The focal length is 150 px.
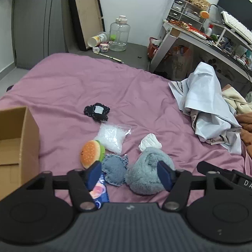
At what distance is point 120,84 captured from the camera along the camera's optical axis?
0.487 m

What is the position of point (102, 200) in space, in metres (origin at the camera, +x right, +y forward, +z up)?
(-0.042, 0.225, -0.128)

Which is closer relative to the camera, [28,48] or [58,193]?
[58,193]

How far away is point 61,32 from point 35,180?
126.9 centimetres

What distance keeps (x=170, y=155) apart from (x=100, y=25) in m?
0.975

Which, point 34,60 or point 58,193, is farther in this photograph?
point 34,60

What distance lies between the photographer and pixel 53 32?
3.018ft

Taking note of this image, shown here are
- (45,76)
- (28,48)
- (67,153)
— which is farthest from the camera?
(28,48)

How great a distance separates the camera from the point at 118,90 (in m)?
0.465

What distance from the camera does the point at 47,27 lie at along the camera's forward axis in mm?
880

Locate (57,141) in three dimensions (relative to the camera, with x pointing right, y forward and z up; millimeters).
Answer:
(-155, 301, -36)

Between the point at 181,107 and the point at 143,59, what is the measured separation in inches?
17.79

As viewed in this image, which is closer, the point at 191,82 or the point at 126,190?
the point at 126,190

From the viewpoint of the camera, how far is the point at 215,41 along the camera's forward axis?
658mm

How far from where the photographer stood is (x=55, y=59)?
508 mm

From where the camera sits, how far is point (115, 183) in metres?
0.264

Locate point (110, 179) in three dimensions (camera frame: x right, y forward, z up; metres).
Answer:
(-0.030, 0.262, -0.101)

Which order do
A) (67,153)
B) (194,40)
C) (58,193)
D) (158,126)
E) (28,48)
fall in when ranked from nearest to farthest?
(58,193)
(67,153)
(158,126)
(194,40)
(28,48)

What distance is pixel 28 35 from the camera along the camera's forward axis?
0.923 m

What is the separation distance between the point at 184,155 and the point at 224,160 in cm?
15.8

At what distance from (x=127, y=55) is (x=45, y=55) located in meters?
0.873

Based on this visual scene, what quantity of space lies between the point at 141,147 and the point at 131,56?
2.093 feet

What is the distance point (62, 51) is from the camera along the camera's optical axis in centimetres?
105.2
